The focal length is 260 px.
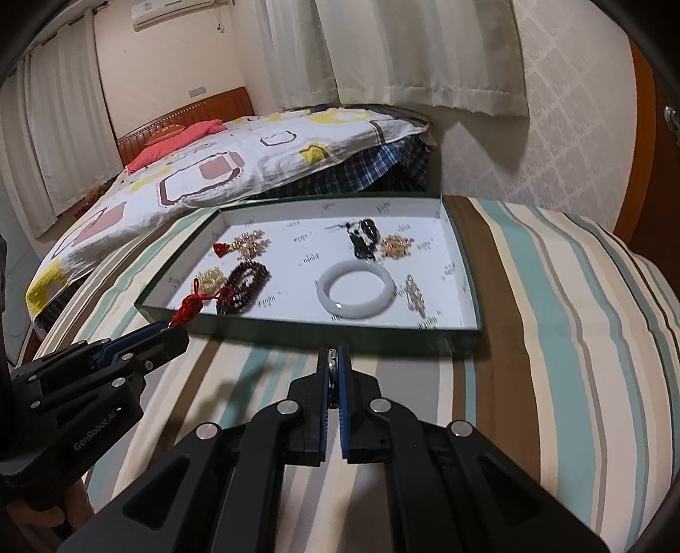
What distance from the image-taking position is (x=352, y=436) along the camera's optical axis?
6.9cm

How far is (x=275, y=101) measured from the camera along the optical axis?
1.423 meters

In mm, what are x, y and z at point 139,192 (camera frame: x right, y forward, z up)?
(-607, 615, 313)

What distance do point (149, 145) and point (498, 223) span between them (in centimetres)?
246.8

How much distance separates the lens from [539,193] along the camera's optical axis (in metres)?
0.558

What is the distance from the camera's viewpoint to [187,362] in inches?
8.26

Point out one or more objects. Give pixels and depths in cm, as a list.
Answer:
- silver brooch [415, 294]: 22.2 cm

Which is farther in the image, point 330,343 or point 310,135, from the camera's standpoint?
point 310,135

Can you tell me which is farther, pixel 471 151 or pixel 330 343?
pixel 471 151

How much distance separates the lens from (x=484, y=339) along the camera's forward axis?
0.181 m

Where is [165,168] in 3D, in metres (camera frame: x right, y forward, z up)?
(-0.686, 0.825, 0.509)

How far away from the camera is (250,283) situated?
27.5 centimetres

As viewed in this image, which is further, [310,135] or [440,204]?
[310,135]

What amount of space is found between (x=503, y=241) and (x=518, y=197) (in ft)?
1.973

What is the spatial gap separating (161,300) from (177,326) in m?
0.170

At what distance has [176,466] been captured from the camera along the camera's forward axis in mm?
49

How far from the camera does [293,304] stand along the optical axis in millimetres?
244

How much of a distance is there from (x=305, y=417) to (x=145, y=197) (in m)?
0.804
